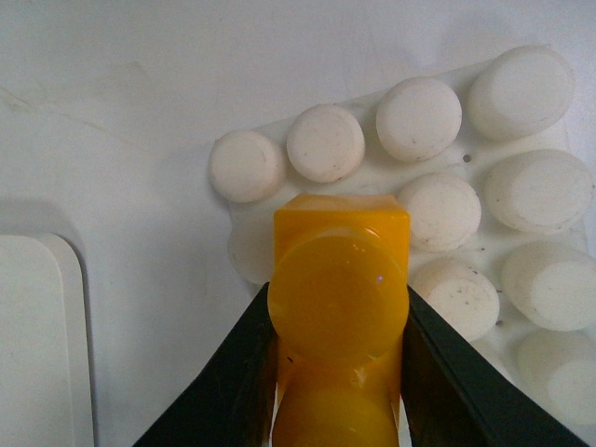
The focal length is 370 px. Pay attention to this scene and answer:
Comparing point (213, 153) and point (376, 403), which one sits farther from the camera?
point (213, 153)

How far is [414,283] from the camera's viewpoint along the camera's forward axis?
0.128 meters

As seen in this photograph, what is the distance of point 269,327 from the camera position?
0.078m

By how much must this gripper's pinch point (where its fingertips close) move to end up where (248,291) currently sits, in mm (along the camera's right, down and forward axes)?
(-32, 9, 61)

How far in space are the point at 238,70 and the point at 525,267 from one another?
130 mm

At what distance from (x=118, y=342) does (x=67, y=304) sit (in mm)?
30

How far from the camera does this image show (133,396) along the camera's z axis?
186mm

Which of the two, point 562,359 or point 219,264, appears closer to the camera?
point 562,359

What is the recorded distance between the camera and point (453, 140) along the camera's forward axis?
11.7 centimetres

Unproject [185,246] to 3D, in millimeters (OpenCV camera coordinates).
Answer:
(-51, 8, 169)

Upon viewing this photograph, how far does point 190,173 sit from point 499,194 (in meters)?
0.121

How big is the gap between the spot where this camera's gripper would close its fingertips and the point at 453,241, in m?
0.044

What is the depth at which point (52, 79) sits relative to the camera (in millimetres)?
176

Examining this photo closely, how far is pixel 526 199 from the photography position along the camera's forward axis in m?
0.111

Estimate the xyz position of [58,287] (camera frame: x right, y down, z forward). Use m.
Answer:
(-0.112, 0.027, 0.172)

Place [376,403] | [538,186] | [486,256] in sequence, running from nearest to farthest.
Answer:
[376,403], [538,186], [486,256]

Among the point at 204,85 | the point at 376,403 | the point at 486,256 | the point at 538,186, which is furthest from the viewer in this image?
the point at 204,85

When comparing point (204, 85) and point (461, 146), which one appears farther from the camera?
point (204, 85)

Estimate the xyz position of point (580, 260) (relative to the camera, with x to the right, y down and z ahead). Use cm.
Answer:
(8.5, 0.9, 11.0)

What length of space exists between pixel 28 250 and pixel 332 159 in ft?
0.492

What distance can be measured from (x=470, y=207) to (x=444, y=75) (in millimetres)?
50

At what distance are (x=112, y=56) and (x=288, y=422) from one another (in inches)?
6.75

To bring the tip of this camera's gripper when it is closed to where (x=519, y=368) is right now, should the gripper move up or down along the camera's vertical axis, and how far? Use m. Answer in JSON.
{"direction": "down", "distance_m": 0.030}

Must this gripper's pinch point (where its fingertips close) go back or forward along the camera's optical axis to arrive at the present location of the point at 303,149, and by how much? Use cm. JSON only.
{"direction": "forward", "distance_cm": 2.3}

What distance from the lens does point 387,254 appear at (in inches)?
2.80

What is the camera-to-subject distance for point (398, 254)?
0.278 feet

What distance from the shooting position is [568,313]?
0.112 meters
